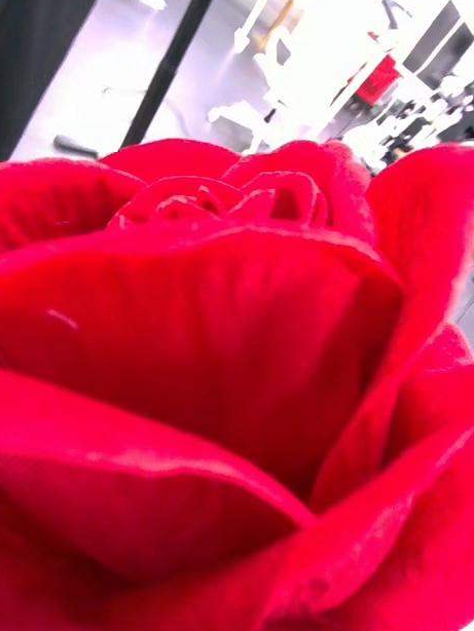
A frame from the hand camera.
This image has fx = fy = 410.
Query: Estimate how far from the lens the spot at pixel (x=331, y=86) is. Report lengths in cm. Leave out the unit.
Result: 275
Query: The spot at pixel (x=202, y=6) and the spot at pixel (x=220, y=81): which is further from the camera?
Result: spot at pixel (x=220, y=81)
Query: Is the spot at pixel (x=88, y=144) farther from the camera than the spot at pixel (x=318, y=84)? Write 1 for yes and 0 for no.
Result: 0
Query: What distance separates the spot at pixel (x=220, y=81) from the spot at pixel (x=104, y=69) in cm? Leave out the unit.
Result: 134
Query: depth of the spot at pixel (x=213, y=79)
Report lengths in cm. Leave out the unit.
Result: 348
Query: Work out how far the spot at pixel (x=331, y=86) is from the spot at pixel (x=202, y=6). Report lengths in cm. Leave out the unit.
Result: 171
Query: For this image, is the spot at pixel (x=104, y=69) less than 400 cm away from the camera? Write 1 for yes and 0 for no.
Result: 1
Query: What's the straight distance from the spot at pixel (x=213, y=79) over to the spot at pixel (x=318, y=84) in cm? Leave out the unit.
Result: 118
